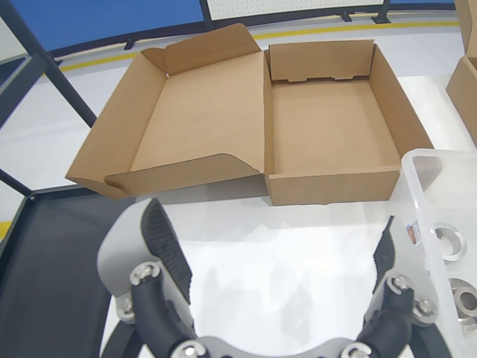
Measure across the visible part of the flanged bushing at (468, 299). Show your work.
Physical span ≈ 5.1 cm
Endpoints: (463, 280), (476, 328)
Span in the image = sqrt((476 - 463)^2 + (328 - 280)^2) = 50 px
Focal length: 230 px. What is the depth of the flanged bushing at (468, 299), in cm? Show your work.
Depth = focal length * physical span / span in the image = 230 * 5.1 / 50 = 23.5 cm
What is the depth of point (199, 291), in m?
0.27
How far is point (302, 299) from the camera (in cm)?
26.2
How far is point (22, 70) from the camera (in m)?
0.30
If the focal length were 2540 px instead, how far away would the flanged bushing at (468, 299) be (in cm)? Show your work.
Depth = focal length * physical span / span in the image = 2540 * 5.1 / 50 = 259.1 cm
